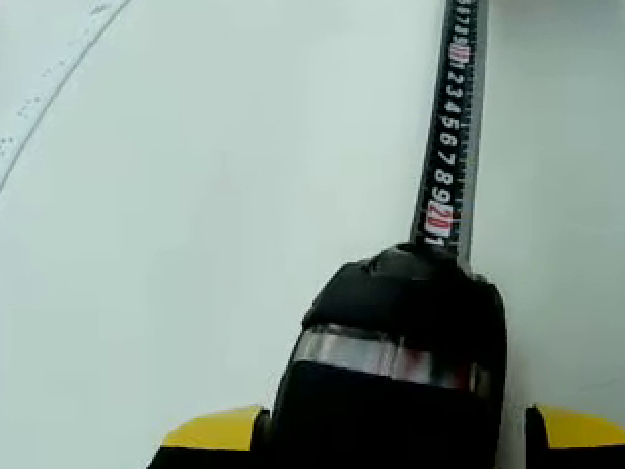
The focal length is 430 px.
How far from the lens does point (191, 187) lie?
21.3 cm

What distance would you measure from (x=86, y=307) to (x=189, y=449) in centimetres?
14.0

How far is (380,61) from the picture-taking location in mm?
223

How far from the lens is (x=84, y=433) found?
16.9 centimetres

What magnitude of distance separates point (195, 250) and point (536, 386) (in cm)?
15.4

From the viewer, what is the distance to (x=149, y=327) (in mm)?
184

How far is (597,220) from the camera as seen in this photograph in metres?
0.153

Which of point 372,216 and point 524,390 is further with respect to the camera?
point 372,216

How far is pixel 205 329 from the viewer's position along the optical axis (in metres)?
0.177

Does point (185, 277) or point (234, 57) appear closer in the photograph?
point (185, 277)

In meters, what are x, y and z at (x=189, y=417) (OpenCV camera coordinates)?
(-0.054, 0.074, 0.162)

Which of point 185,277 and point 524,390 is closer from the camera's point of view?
point 524,390

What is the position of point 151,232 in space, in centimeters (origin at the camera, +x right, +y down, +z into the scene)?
(-8.2, 0.0, 20.7)

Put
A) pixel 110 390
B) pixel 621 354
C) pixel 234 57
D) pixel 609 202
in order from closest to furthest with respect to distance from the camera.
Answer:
1. pixel 621 354
2. pixel 609 202
3. pixel 110 390
4. pixel 234 57

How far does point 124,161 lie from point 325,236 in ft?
0.450

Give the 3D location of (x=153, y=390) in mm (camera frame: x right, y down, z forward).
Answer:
(-72, 67, 171)

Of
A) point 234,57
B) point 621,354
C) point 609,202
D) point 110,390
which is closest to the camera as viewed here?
point 621,354

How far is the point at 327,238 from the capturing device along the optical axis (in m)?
0.182

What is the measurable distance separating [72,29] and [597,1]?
474 millimetres

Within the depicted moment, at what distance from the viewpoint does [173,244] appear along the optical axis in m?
0.200

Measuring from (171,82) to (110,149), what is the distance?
0.191 ft

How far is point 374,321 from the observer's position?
7.3 cm

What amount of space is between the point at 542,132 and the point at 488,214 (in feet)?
0.178
